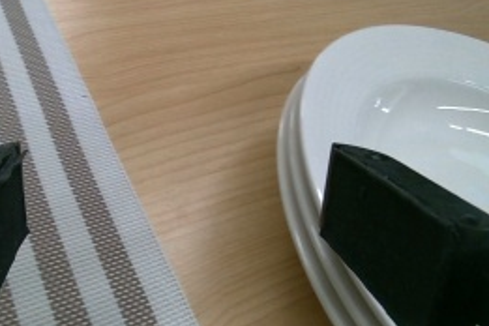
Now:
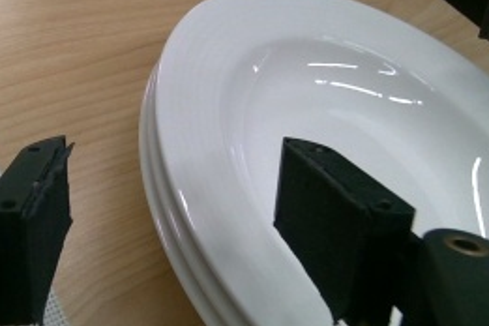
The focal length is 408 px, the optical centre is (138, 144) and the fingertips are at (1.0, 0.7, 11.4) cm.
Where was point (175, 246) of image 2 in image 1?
[320, 271]
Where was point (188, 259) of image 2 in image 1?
[335, 284]
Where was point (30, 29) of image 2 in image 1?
[151, 60]
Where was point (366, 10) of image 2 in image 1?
out of view
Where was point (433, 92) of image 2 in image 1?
out of view
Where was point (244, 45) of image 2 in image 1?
[372, 84]
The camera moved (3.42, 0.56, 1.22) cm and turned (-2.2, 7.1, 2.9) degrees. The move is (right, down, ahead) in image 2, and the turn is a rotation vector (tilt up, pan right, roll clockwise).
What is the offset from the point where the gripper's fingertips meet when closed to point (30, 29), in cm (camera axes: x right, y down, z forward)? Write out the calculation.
Match in image 1: (151, 60)
Lens distortion: small
Corrected for the turn = (151, 60) rotated by (2.2, -7.1, -2.9) degrees = (96, 44)
Parallax in x = 96 − 30 = 66 px
Pixels from centre = 96 − 138 = -42 px
Depth = (focal length × move right − pixels from centre × move ahead) ÷ parallax = (408 × 3.42 − (-42) × 1.22) ÷ 66 = (1395.36 − (-51.24)) ÷ 66 = 1446.6 ÷ 66 = 21.9 cm
Right of the camera = (x − centre x) × depth ÷ focal length = (30 − 138) × 21.9 ÷ 408 = -5.8 cm
Down from the camera = (y − centre y) × depth ÷ focal length = (29 − 144) × 21.9 ÷ 408 = -6.2 cm
Offset = (right, down, depth) − fingertips = (-5.8, -6.2, 21.9) − (1.0, 0.7, 11.4) = (-6.8, -6.9, 10.5) cm
Between the fingers? no
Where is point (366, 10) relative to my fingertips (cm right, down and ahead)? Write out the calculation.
Match in image 1: out of view, so can't triangulate
Estimated depth ≈ 22.0 cm
Right of the camera = (x − centre x) × depth ÷ focal length = (366 − 138) × 22.0 ÷ 408 = 12.3 cm
Down from the camera = (y − centre y) × depth ÷ focal length = (10 − 144) × 22.0 ÷ 408 = -7.2 cm
Offset = (right, down, depth) − fingertips = (12.3, -7.2, 22.0) − (1.0, 0.7, 11.4) = (11.3, -7.9, 10.6) cm
Between the fingers? no
